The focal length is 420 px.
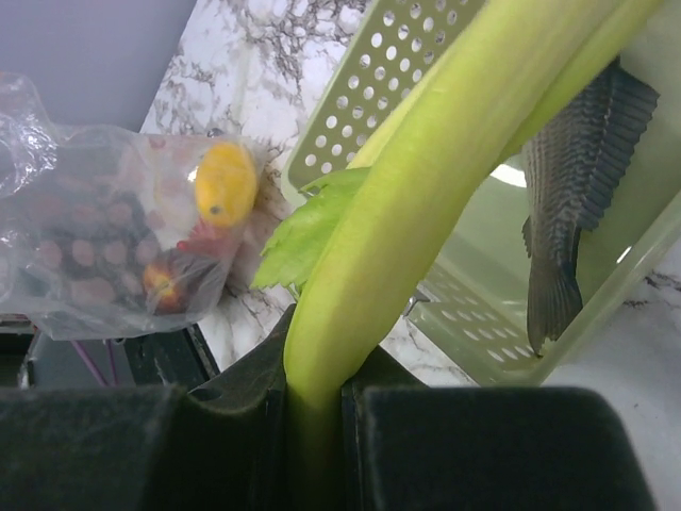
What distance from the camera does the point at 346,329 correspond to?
78 millimetres

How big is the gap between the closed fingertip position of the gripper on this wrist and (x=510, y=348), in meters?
0.111

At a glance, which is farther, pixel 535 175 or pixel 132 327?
pixel 132 327

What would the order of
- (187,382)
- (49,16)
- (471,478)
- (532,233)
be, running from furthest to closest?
(49,16)
(187,382)
(532,233)
(471,478)

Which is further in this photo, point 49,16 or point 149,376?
point 49,16

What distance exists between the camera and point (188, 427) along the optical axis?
0.105 feet

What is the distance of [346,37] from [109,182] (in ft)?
0.833

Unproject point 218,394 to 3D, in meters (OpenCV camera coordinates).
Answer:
(-0.021, 0.023, 0.071)

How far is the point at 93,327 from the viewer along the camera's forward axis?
0.340m

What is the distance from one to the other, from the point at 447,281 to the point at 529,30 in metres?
0.205

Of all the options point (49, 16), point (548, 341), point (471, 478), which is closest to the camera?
point (471, 478)

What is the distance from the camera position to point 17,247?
0.980ft

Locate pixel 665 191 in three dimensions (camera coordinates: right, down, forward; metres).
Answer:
(0.164, -0.034, 0.210)

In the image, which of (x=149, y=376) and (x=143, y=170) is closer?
(x=143, y=170)

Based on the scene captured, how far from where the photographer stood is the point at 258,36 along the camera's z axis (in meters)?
0.510

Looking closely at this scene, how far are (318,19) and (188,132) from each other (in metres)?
0.260

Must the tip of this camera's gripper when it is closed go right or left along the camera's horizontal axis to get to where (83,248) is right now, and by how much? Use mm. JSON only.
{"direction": "left", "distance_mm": 200}

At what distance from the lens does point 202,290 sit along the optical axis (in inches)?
15.10

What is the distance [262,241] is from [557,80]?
380 millimetres

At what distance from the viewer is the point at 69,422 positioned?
0.032 metres

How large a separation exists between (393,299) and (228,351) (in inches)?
15.60

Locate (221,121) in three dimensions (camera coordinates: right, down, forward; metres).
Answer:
(-0.156, -0.174, 0.533)

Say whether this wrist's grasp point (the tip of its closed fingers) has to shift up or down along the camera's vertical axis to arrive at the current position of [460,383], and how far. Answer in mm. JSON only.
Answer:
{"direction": "down", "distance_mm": 62}

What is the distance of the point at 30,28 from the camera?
613 mm

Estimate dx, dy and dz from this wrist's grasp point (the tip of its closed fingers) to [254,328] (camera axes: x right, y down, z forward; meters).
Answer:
(-0.082, 0.051, 0.269)

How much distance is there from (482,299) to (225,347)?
290mm

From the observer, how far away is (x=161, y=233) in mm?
359
